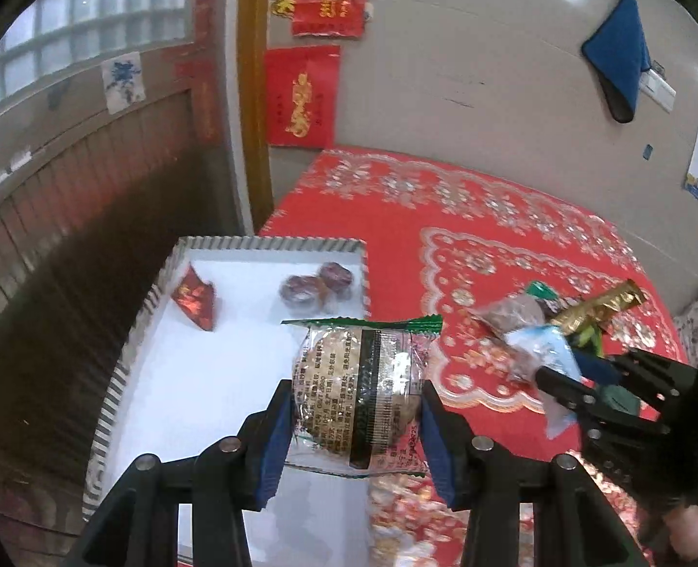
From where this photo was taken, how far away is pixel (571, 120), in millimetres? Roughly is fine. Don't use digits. four hundred eighty-seven millimetres
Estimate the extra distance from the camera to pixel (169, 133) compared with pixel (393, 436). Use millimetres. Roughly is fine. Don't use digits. three hundred seven millimetres
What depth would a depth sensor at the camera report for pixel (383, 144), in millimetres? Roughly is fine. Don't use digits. six hundred fifty-seven millimetres
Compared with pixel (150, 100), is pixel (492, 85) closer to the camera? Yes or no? no
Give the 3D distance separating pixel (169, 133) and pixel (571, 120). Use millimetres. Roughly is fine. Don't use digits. eight hundred fifty-three millimetres
